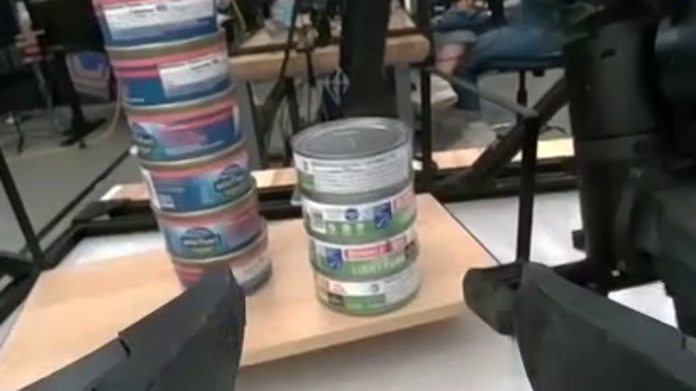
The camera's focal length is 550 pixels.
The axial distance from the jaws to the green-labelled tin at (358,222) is 25 centimeters.
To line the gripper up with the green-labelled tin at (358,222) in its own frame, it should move 1 centimeter right and 8 centimeters down.
